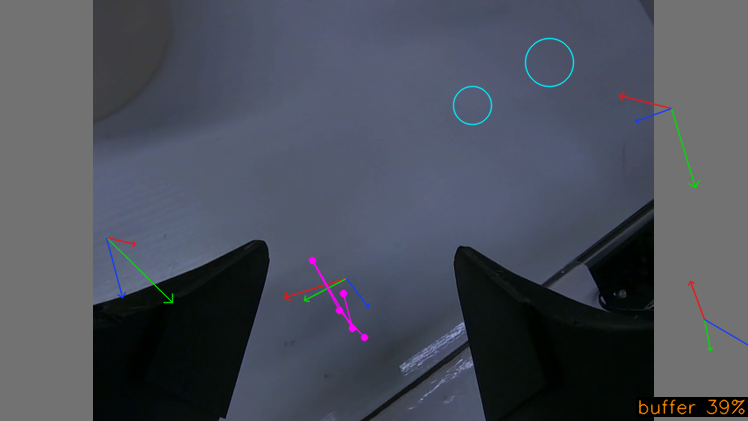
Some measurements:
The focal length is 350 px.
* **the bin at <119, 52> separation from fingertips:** 27 cm
